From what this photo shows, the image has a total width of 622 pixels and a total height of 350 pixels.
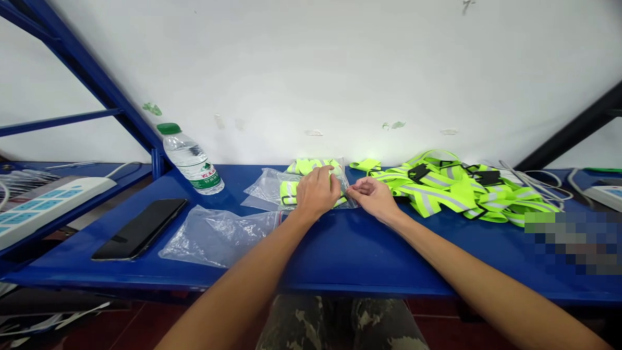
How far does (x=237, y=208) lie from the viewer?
0.487 meters

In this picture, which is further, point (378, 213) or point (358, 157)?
point (358, 157)

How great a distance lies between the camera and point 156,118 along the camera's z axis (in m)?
0.458

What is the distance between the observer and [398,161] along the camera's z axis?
0.530m

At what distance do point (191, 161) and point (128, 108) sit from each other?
30.3cm

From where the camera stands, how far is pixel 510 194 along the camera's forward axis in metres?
0.324

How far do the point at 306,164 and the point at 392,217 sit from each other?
0.938ft

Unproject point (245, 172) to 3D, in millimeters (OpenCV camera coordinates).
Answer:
(-230, -10, 579)

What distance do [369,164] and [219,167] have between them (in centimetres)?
51.0

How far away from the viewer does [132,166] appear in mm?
558

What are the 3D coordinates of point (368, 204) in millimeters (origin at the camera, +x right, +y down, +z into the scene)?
(105, 70, 298)

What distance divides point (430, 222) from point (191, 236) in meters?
0.490

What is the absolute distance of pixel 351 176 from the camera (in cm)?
53.3

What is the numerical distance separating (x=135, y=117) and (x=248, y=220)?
1.599 ft

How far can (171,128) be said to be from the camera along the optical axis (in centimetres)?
29.8

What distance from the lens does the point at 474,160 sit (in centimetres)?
53.2

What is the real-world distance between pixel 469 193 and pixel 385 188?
18.5 cm

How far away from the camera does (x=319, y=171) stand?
1.052 feet

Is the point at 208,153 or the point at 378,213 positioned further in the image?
the point at 208,153

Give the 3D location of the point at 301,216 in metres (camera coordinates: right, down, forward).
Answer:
(-0.017, 0.096, 0.292)
